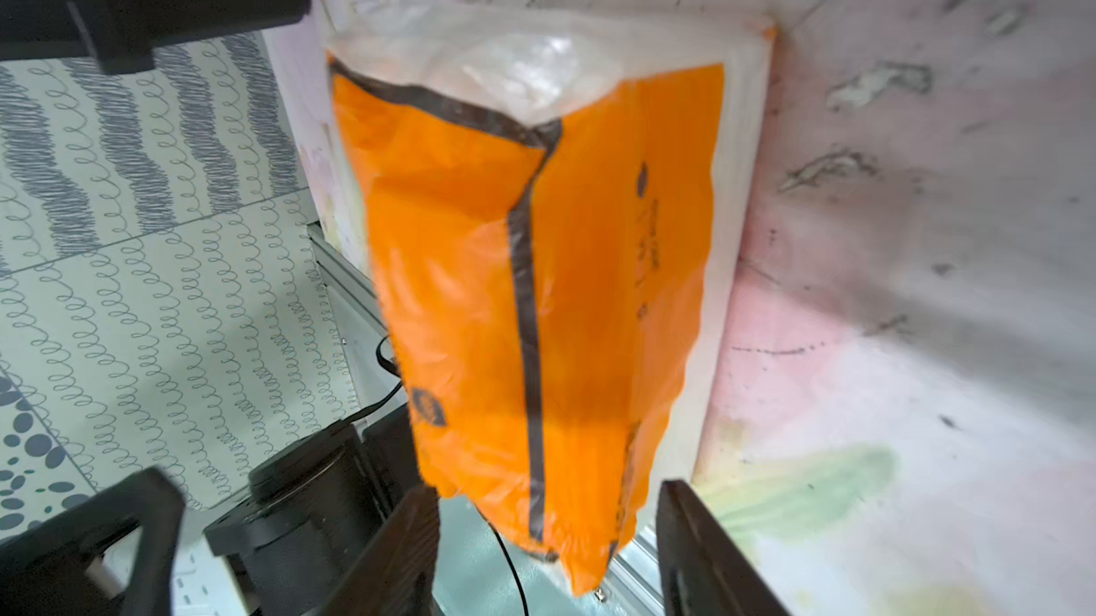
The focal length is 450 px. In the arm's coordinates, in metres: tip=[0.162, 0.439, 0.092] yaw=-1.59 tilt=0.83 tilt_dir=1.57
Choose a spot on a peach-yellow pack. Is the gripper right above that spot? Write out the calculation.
Peach-yellow pack: at (551, 140)
Spot straight below the gripper: (604, 455)
Offset right in the picture ~ -0.010 m
Offset up in the picture ~ 0.070 m
Picture right, in the arm's axes = (cos(yaw), sin(yaw)) = (cos(-1.59), sin(-1.59)) = (-0.019, -1.000)
Picture up, in the arm's axes = (-sin(yaw), cos(yaw)) = (1.000, -0.019)
Move = offset right * picture right + offset up * picture up = -0.010 * (-0.019, -1.000) + 0.070 * (1.000, -0.019) = (0.070, 0.009) m
Target = tip + move = (0.162, 0.439) + (0.070, 0.009) = (0.232, 0.448) m
Distance to move = sqrt(0.070**2 + 0.009**2) = 0.071 m
Lined up (within 0.02 m)? 0.071 >= 0.02, so no
